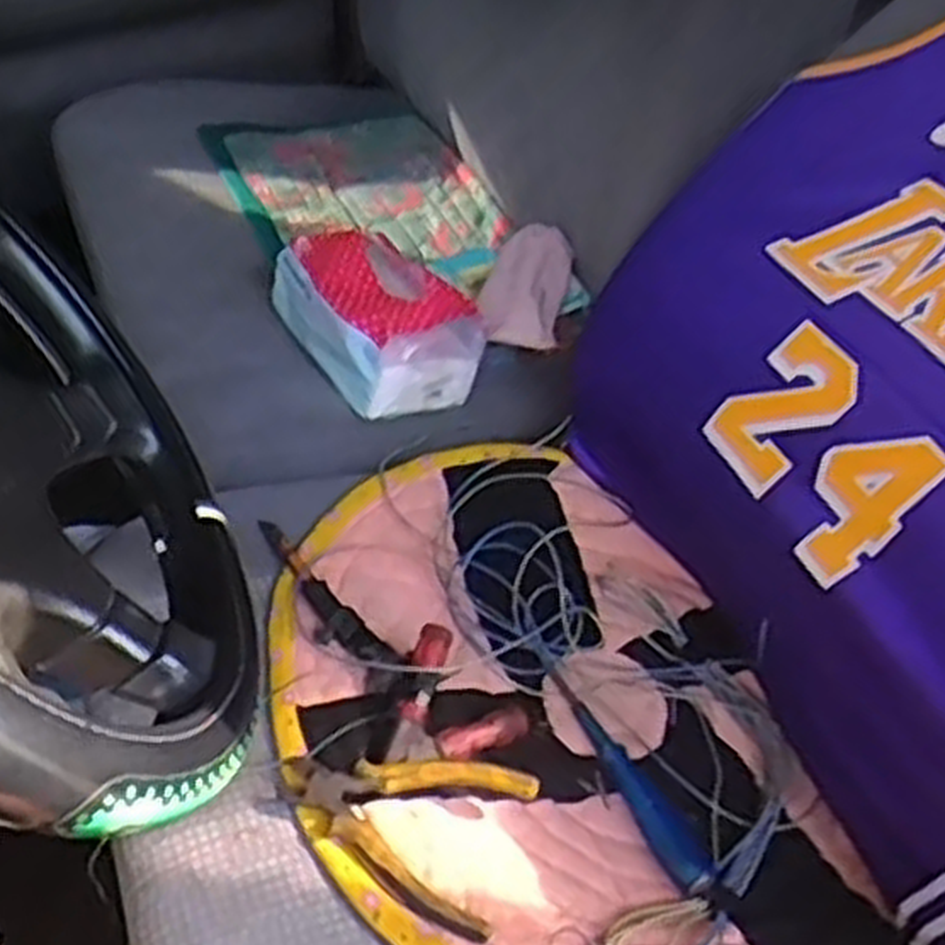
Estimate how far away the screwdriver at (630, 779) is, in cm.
76.7
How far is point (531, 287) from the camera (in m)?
1.077
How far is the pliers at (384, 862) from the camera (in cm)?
70.0
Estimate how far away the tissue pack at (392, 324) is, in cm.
104.5
